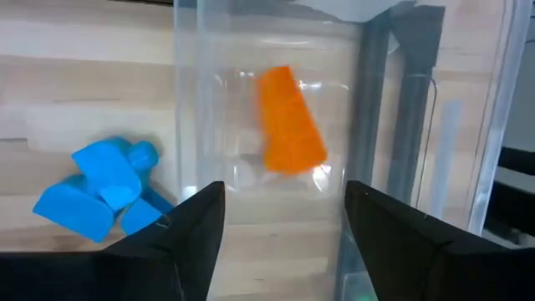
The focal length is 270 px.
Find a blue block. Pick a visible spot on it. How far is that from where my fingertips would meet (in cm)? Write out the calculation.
Where the fingertips would meet: pixel (292, 195), depth ≈ 10.9 cm
Blue block: pixel (69, 204), depth ≈ 24.3 cm
Ahead = object depth - fingertip depth = 24.3 - 10.9 = 13.4 cm
Right of the fingertips ≈ -18.8 cm
Down from the fingertips ≈ 3.2 cm
Distance = √(ahead² + right² + down²) = √(13.4² + (-18.8)² + 3.2²) = 23.3 cm
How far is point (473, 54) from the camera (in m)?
0.314
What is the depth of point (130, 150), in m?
0.248
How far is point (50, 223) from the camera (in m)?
0.274
